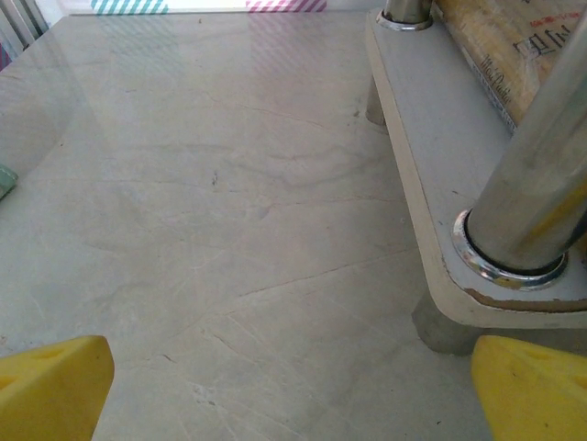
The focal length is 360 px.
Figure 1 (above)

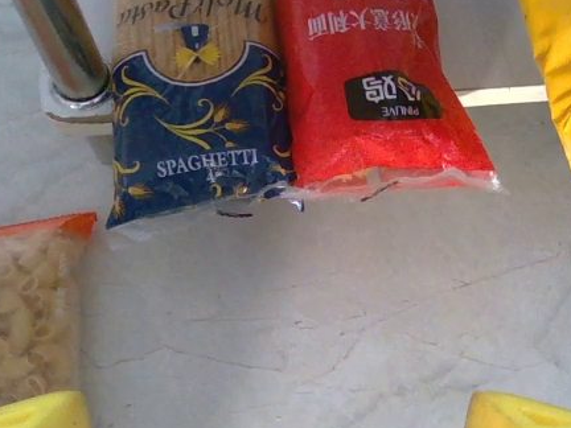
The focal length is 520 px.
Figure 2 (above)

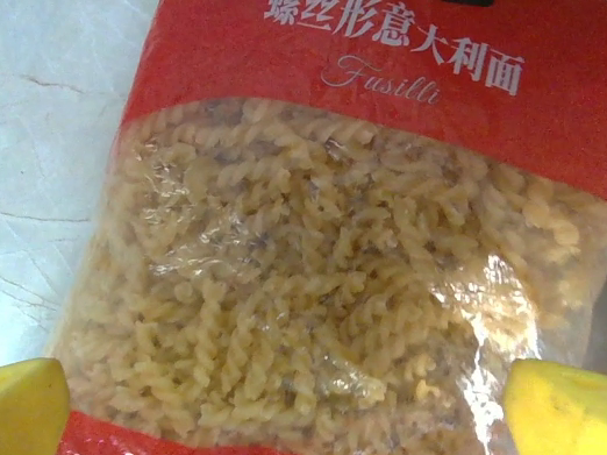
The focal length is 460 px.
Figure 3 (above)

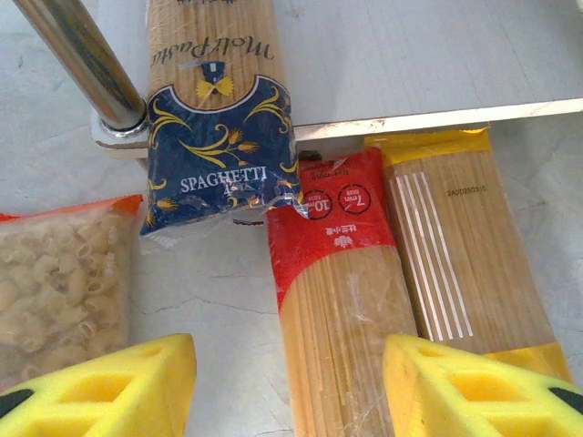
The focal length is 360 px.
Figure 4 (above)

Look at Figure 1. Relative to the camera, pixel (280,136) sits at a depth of 24.5cm.
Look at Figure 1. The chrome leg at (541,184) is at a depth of 7.7cm.
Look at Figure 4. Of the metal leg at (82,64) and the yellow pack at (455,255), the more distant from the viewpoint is the yellow pack.
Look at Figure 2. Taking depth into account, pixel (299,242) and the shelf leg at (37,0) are 17.1cm apart.
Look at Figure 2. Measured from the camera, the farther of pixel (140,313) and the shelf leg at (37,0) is pixel (140,313).
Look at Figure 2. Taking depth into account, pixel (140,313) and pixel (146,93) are 11.7cm apart.
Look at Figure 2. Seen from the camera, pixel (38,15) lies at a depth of 18.8cm.
